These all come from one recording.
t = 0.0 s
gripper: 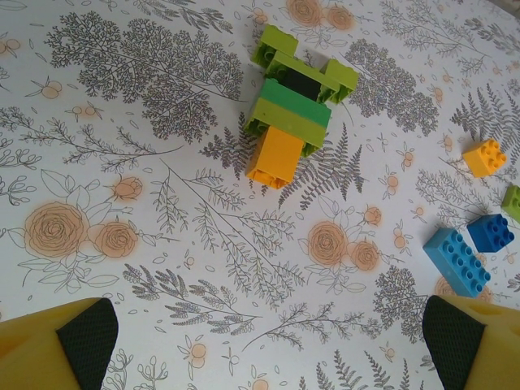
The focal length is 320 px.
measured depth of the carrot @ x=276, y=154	0.252 meters.
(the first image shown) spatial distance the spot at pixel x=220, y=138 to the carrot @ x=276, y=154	0.055 meters.
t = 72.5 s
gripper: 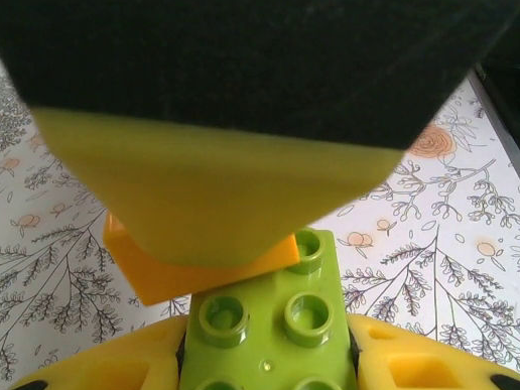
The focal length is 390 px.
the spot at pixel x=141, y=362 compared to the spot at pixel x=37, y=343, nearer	The spot at pixel x=141, y=362.
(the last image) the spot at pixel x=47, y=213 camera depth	0.248 meters.
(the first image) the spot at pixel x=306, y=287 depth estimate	0.274 meters.
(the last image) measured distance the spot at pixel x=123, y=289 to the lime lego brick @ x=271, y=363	0.156 meters.
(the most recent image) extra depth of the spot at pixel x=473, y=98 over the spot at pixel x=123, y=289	0.108 meters.
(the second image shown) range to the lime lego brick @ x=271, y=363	0.071 meters.
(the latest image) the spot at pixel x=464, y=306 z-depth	0.190 meters.
